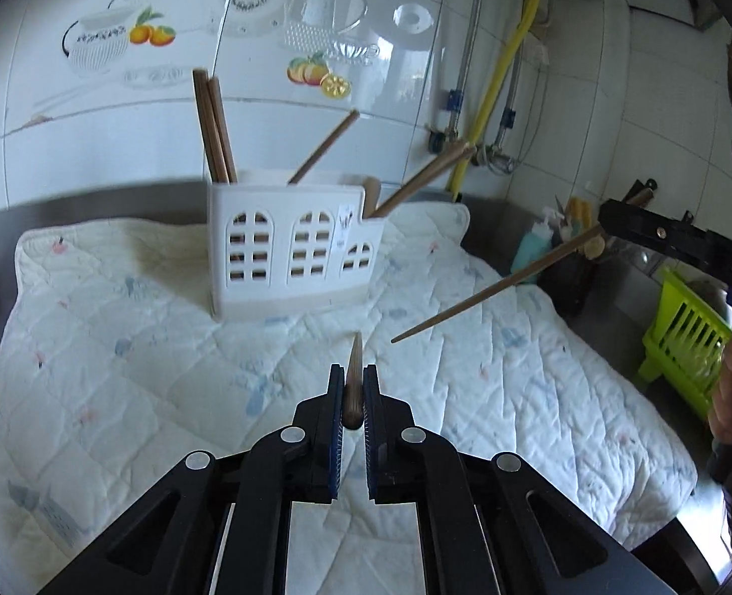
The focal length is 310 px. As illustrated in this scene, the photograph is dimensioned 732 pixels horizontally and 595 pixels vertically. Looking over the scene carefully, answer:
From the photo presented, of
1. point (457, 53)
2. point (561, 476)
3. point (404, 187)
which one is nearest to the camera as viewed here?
point (561, 476)

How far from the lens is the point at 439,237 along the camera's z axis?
0.586 metres

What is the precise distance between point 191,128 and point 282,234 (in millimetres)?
218

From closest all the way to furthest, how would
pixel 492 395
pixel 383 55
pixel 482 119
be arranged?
pixel 492 395 → pixel 383 55 → pixel 482 119

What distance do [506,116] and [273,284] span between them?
1.755 feet

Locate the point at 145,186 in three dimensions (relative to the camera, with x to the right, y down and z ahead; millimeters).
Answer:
(-276, -141, 299)

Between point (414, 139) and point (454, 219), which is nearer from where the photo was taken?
point (414, 139)

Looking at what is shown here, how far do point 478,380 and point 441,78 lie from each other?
0.485 metres

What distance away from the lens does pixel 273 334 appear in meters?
0.296

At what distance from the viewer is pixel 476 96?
0.481 meters

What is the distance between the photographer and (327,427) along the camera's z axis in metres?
0.084

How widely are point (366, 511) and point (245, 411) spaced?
11.7 centimetres

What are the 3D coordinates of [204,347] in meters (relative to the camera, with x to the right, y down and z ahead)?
(-0.149, 0.047, 0.257)

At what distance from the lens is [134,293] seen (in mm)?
291

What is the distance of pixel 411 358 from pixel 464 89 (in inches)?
17.51

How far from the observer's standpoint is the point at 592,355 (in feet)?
1.247

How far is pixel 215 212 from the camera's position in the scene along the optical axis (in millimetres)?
237

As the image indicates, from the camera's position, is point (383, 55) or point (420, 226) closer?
point (383, 55)

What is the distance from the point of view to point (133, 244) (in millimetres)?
312

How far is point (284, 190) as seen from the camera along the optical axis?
0.822 ft

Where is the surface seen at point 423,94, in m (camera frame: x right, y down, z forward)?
(0.099, -0.342, 0.435)

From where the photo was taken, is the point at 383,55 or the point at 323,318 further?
the point at 383,55

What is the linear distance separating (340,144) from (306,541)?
47.4 centimetres
